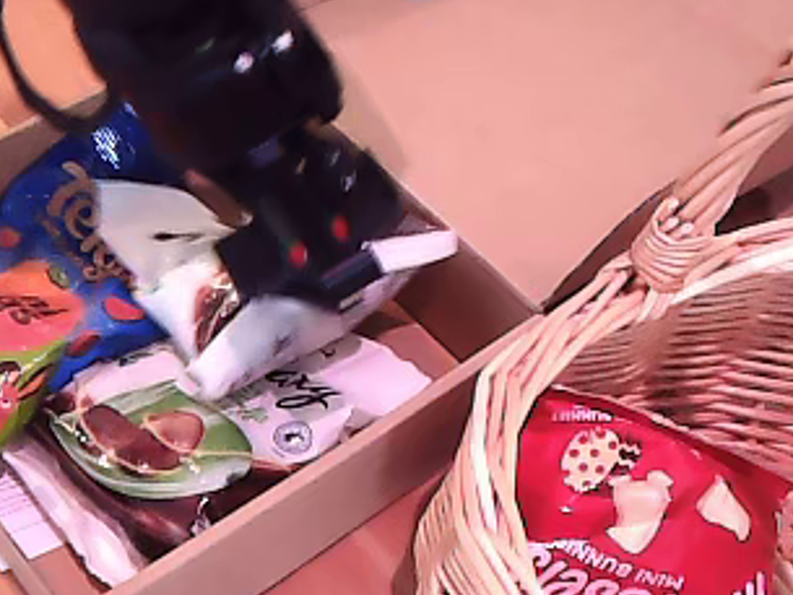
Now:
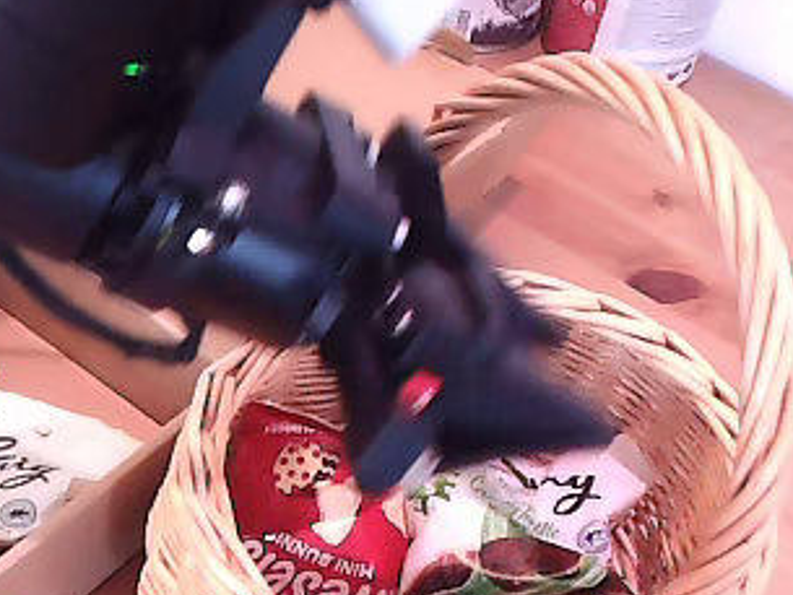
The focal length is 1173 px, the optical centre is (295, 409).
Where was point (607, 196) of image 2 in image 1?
out of view
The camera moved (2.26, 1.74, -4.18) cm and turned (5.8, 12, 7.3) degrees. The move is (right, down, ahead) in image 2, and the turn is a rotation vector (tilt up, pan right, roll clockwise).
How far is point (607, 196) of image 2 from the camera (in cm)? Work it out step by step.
Same point in image 1: out of view, so can't triangulate
Estimated depth ≈ 67.6 cm
